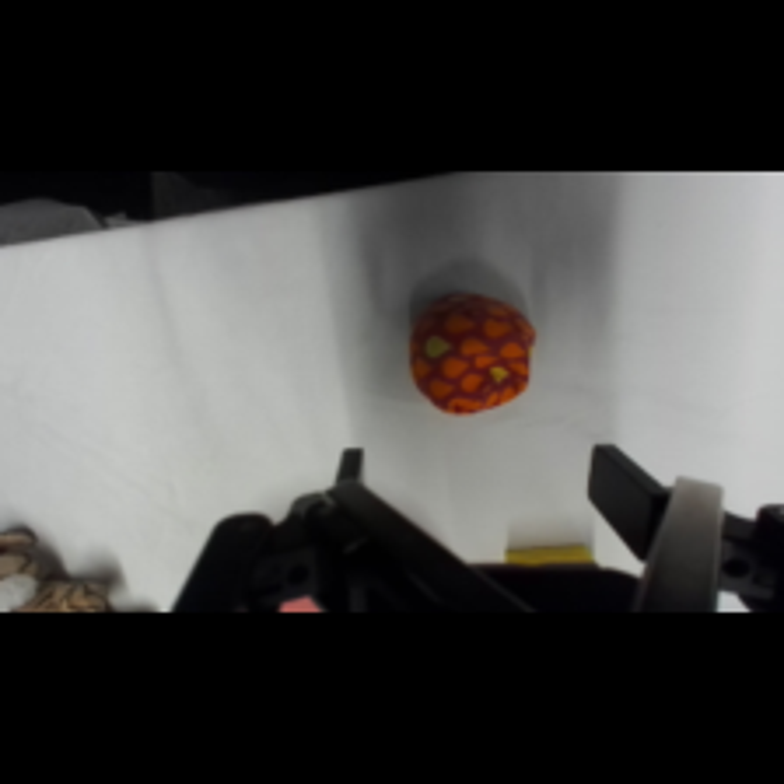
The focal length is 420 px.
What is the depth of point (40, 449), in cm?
29.0
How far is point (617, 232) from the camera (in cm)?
23.7
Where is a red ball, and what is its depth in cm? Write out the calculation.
Position in the image: (470, 351)
Opposite edges: (411, 355), (530, 355)
Span in pixels = 530 - 411 = 119 px
Real span: about 6.1 cm
Distance from the camera = focal length * real span / span in pixels = 420 * 6.1 / 119 = 21.5 cm
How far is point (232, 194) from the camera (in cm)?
24.8
